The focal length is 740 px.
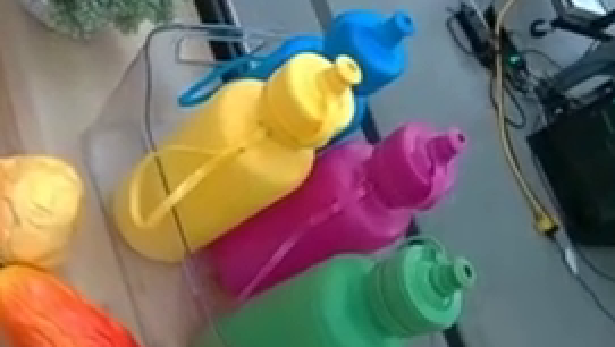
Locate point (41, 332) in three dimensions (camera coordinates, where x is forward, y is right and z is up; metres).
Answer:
(0.379, -0.144, -0.086)

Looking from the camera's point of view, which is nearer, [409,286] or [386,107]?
[409,286]

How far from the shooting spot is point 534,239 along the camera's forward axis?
2716 millimetres

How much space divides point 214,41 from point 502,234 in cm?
212.0

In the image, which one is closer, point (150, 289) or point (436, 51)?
point (150, 289)

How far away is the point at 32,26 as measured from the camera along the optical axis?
0.53 meters

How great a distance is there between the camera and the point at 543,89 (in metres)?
3.18

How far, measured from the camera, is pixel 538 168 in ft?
9.71

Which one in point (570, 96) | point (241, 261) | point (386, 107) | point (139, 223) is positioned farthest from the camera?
point (570, 96)

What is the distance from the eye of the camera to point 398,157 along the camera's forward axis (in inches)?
17.43

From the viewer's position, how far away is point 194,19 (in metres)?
0.65

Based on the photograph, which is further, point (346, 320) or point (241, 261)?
point (241, 261)

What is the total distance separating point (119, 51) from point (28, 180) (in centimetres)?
20.5

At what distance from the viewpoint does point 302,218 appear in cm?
45.9

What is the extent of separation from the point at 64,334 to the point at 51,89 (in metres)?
0.20

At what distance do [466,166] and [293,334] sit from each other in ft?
7.41

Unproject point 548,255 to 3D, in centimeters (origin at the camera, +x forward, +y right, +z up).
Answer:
(273.1, 83.7, -29.6)

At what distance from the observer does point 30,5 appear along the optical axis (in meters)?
0.51

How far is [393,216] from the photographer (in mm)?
463

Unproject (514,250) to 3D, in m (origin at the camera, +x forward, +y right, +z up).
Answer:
(2.593, 0.684, -0.267)

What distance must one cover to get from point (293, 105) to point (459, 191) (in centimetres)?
218.2

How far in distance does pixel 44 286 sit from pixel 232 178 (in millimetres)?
122

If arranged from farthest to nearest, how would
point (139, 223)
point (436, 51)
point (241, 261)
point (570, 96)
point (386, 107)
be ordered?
point (570, 96)
point (436, 51)
point (386, 107)
point (241, 261)
point (139, 223)
